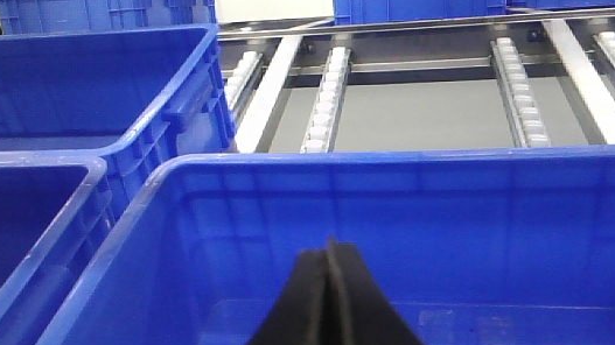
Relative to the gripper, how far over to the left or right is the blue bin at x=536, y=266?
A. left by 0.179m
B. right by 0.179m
B
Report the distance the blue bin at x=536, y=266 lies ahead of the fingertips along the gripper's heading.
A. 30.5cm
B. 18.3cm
A
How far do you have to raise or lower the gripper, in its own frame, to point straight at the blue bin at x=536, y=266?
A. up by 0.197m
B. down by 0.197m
B
